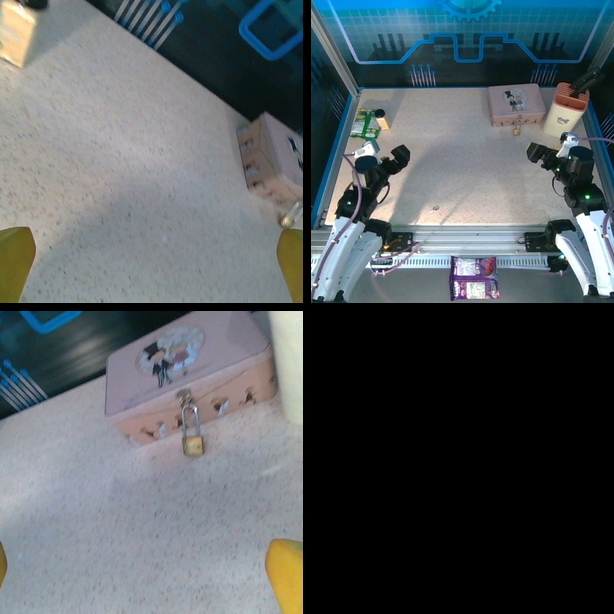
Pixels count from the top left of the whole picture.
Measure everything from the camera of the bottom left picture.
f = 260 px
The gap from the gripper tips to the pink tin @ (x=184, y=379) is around 12 inches.
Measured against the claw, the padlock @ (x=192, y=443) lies right.
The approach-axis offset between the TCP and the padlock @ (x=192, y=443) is 11 inches.
